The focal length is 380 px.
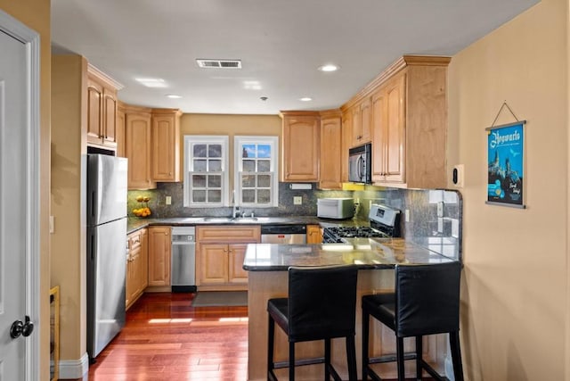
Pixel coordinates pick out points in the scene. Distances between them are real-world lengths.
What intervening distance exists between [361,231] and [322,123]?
1739mm

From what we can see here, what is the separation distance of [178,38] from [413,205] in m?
2.38

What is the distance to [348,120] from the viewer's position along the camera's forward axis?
15.1ft

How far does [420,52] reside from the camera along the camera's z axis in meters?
2.62

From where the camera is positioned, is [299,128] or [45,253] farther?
[299,128]

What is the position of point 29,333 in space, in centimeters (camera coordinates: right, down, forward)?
(-99, 55, 148)

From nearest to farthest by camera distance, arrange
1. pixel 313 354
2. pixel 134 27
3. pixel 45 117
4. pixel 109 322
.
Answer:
1. pixel 45 117
2. pixel 134 27
3. pixel 313 354
4. pixel 109 322

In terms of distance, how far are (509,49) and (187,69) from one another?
2226 millimetres

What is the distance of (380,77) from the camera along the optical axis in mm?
3193

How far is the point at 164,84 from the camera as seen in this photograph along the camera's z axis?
3.55 m

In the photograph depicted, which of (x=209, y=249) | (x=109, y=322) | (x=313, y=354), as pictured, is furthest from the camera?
(x=209, y=249)

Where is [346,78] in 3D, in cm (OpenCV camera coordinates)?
(54, -98, 332)

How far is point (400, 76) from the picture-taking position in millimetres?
2881

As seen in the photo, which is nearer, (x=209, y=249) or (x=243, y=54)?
(x=243, y=54)

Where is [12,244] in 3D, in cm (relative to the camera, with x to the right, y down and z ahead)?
(-104, 21, 144)

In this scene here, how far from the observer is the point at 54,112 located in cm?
276

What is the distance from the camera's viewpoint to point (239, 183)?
548cm

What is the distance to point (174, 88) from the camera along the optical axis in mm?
3736

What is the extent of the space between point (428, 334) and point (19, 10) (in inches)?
99.9

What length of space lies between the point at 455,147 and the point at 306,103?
2.20 meters

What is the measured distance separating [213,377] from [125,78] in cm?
256

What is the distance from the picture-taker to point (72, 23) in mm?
2152

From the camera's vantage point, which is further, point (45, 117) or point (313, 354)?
point (313, 354)
